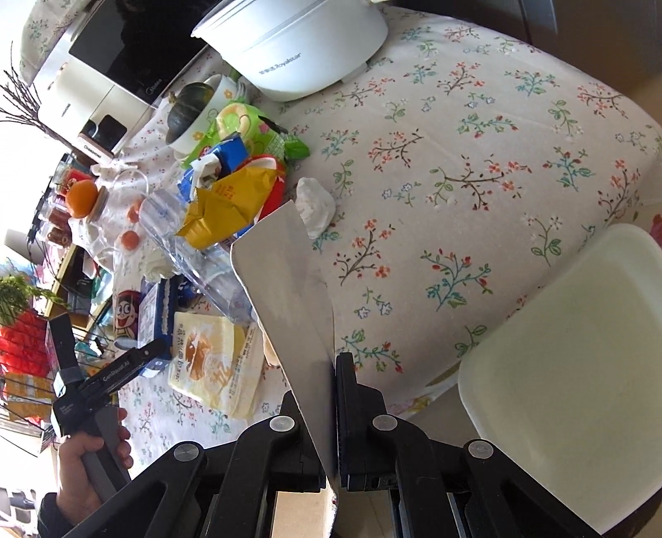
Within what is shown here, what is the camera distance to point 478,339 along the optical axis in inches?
6.93

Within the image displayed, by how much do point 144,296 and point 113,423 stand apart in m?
0.207

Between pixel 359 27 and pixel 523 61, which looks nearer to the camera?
pixel 523 61

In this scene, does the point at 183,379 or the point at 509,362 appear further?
the point at 183,379

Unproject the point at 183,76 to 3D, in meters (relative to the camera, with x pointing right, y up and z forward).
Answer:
(-0.297, 0.402, 0.433)

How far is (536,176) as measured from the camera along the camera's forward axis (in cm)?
17.2

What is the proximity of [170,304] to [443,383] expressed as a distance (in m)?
0.332

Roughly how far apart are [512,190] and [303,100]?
1.022 feet

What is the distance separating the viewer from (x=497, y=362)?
0.160 m

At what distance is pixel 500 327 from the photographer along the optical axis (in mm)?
167

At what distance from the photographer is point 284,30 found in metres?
0.243

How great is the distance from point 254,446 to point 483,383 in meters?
0.156

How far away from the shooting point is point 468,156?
210 mm

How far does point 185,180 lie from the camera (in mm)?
351

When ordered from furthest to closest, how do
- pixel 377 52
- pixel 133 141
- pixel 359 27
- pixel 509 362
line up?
pixel 133 141
pixel 377 52
pixel 359 27
pixel 509 362

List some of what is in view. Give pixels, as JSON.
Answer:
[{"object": "flattened carton", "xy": [290, 282]}]

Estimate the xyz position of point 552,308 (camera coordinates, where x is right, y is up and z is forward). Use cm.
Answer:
(14.3, -2.1, 14.9)

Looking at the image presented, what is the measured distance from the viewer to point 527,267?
16.3 cm
